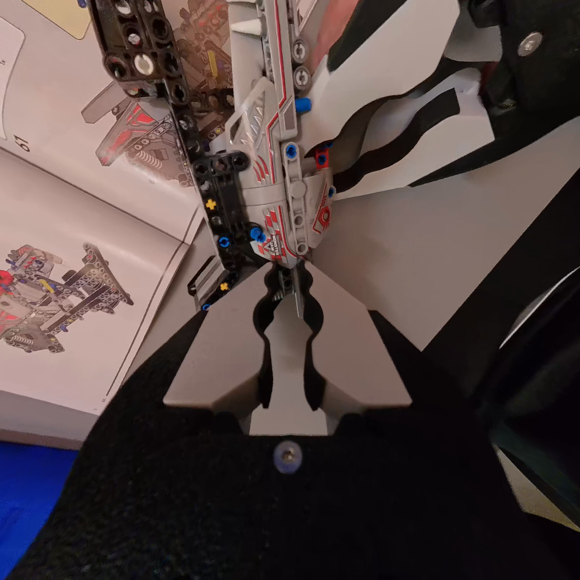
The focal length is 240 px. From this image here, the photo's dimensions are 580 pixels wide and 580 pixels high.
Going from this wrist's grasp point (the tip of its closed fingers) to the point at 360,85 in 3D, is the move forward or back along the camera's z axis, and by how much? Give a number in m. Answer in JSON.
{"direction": "back", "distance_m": 0.056}

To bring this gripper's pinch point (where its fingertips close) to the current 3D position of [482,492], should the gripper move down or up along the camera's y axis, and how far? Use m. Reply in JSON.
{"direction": "down", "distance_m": 0.055}

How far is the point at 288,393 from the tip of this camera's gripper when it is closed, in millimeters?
165

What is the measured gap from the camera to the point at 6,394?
0.210 metres

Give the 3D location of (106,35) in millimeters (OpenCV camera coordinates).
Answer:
(-69, -96, 91)

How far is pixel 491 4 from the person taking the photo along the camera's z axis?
75mm

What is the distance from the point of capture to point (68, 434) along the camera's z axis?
24.0 centimetres

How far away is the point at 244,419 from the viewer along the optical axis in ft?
0.246

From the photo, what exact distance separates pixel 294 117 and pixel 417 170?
0.234 ft

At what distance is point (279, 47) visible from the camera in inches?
3.48

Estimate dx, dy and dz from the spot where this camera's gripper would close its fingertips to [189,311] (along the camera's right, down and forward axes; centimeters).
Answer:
(-8.3, 3.3, 4.9)

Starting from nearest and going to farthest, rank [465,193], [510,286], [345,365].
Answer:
[345,365] < [465,193] < [510,286]

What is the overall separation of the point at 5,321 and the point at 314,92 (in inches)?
10.12

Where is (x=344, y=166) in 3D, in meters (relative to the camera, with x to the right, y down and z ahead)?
(0.038, -0.086, 0.170)

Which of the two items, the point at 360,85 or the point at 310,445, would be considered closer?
the point at 310,445

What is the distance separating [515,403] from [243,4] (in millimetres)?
420

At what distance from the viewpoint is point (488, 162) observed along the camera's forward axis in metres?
0.120

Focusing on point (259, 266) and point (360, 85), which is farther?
point (259, 266)

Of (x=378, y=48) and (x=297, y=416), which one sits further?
(x=297, y=416)

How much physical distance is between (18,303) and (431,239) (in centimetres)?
31.8

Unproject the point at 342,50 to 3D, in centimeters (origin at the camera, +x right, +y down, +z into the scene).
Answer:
(1.9, -8.7, 8.8)

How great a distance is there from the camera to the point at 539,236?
21.7cm

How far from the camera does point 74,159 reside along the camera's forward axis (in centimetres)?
14.1

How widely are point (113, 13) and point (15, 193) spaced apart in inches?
4.20

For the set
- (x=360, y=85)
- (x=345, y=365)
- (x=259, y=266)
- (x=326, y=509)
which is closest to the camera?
(x=326, y=509)

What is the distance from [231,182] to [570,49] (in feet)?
0.414

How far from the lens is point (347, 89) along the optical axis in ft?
0.323
